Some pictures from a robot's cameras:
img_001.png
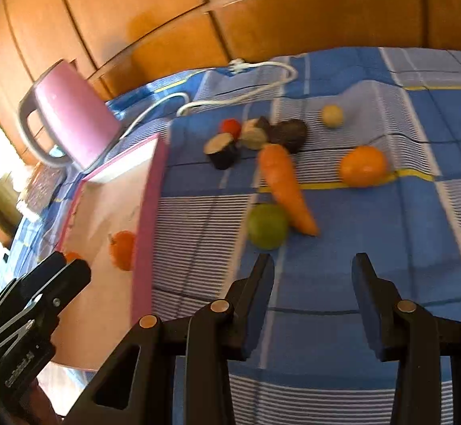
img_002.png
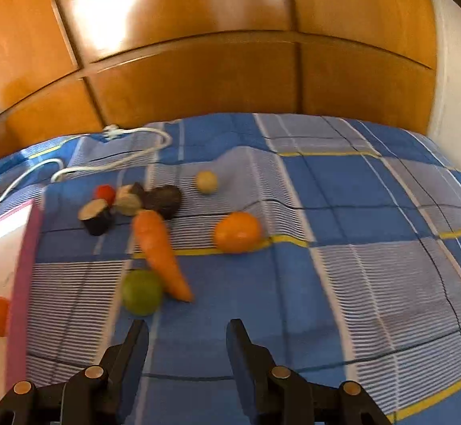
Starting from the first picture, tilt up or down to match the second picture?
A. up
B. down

A.

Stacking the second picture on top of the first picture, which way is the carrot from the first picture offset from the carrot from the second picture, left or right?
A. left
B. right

B.

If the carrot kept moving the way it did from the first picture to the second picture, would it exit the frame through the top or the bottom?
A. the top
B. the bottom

B.

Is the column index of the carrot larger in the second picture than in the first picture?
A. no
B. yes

A.

